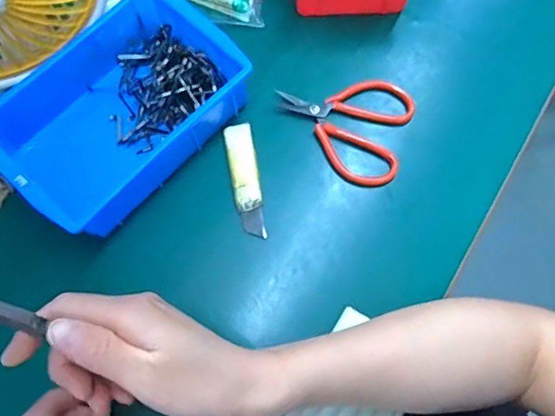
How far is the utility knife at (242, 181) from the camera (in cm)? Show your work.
Edges: (238, 124), (257, 238)
Physical span across the view ≈ 10.3 cm
Span in the image = √((257 - 238)² + (238 - 124)²) = 116 px
Focal length ≈ 490 px
Distance = focal length × physical span / span in the image = 490 × 10.3 / 116 = 43.5 cm
